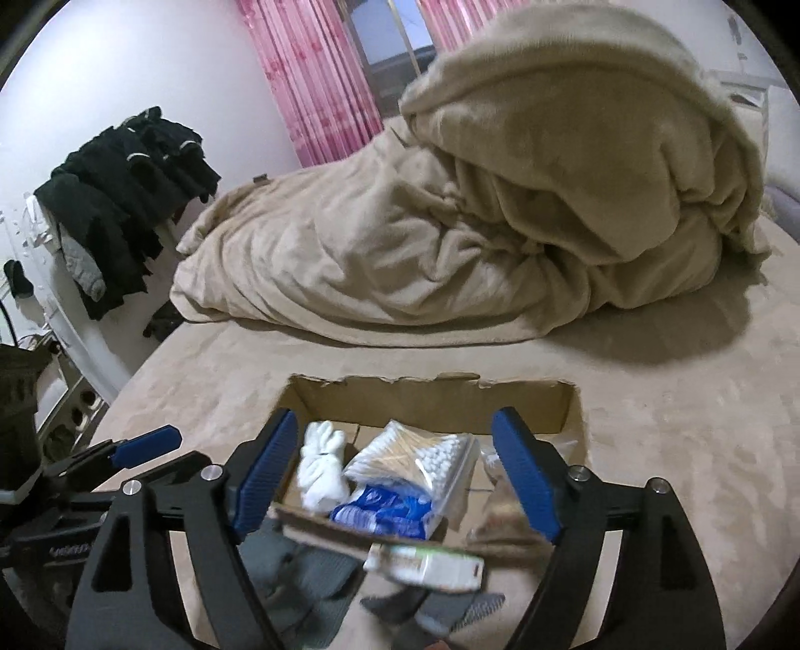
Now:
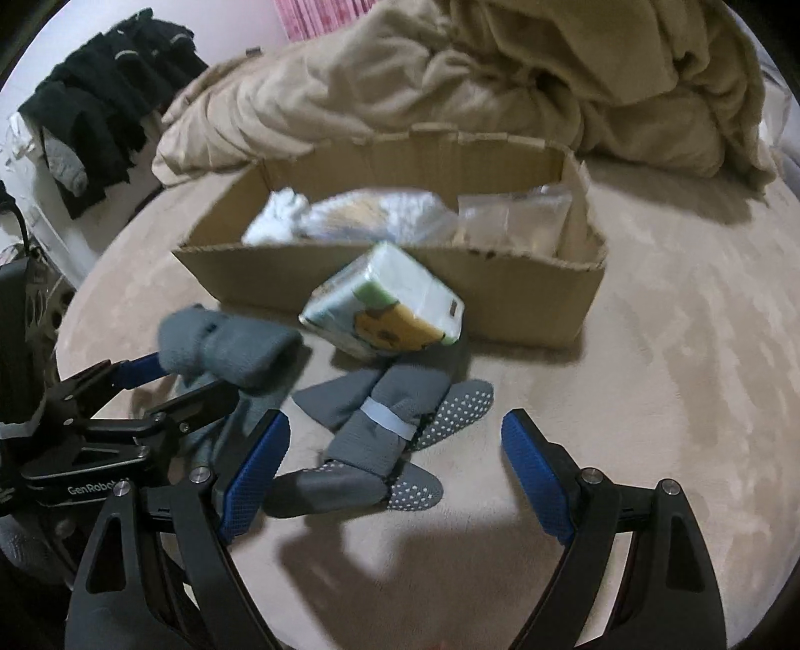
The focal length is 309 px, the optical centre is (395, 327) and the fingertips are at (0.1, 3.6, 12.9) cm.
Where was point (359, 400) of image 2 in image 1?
[412, 609]
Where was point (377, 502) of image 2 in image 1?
out of view
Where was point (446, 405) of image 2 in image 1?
[472, 608]
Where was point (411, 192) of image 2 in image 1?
[439, 441]
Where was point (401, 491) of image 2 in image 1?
out of view
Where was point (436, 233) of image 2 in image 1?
[462, 470]
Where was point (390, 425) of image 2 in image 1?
[435, 629]
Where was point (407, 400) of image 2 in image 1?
[445, 618]
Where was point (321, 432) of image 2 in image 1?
[383, 622]
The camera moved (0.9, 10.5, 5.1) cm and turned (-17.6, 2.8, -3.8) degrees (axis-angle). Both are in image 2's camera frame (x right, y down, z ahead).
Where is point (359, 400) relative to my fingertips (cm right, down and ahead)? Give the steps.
Same point in image 1: (412, 609)
Lens distortion: too large to triangulate
Depth ~ 14.3 cm
Right of the camera = (x - centre x) * depth / focal length = (359 - 395) * 14.3 / 309 = -1.7 cm
Down from the camera = (y - centre y) * depth / focal length = (400 - 327) * 14.3 / 309 = 3.4 cm
Offset = (right, down, depth) - fingertips = (-1.7, 3.4, 14.3) - (0.1, 3.6, 12.9) = (-1.8, -0.2, 1.4) cm
Between the fingers? maybe
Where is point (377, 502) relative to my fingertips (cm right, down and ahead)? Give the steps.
Same point in image 1: out of view, so can't triangulate
Depth ~ 11.5 cm
Right of the camera ~ -0.8 cm
Down from the camera ~ 7.3 cm
Offset = (right, down, depth) - fingertips = (-0.8, 7.3, 11.5) - (0.1, 3.6, 12.9) = (-0.9, 3.7, -1.4) cm
Between the fingers? no
